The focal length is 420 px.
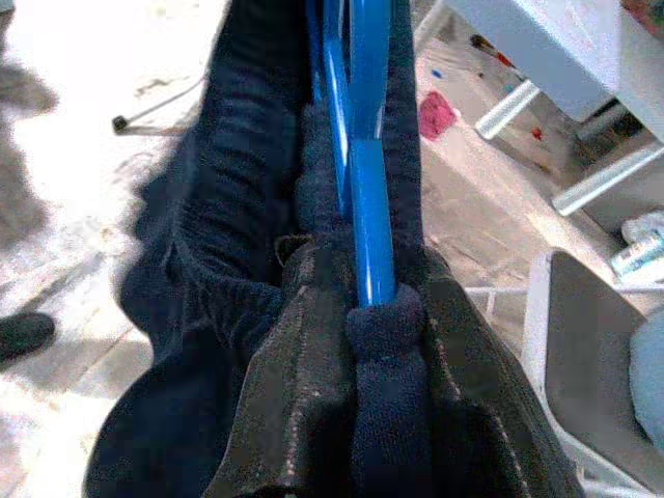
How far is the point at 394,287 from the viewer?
7.2 centimetres

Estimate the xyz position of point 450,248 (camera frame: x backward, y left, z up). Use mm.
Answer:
(-1269, -363, -6)

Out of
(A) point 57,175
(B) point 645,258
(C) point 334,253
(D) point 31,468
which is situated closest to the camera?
(C) point 334,253

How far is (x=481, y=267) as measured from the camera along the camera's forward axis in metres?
1.290

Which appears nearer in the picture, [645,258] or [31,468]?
[31,468]

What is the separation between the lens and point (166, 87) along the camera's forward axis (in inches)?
42.19

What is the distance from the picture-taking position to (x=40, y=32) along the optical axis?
0.984 meters

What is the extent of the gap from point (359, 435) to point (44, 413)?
832mm

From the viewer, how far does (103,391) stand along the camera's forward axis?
0.744 meters

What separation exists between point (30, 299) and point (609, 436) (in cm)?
100.0

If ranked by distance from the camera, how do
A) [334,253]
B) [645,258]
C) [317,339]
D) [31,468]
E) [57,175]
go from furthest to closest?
[645,258], [57,175], [31,468], [334,253], [317,339]

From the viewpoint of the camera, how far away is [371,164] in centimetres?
8.1

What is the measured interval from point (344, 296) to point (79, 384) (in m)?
0.828

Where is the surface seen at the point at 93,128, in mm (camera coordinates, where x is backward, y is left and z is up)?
(-945, 533, 267)

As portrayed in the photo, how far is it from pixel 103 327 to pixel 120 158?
38.6cm

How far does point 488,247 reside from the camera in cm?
134.3

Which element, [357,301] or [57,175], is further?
[57,175]

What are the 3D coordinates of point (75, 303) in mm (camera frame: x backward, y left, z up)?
(-784, 476, -106)

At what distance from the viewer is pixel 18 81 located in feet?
3.002

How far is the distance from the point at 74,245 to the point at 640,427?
107.0 cm

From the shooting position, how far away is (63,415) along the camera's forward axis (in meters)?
0.706

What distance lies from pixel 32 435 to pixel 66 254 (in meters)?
0.319
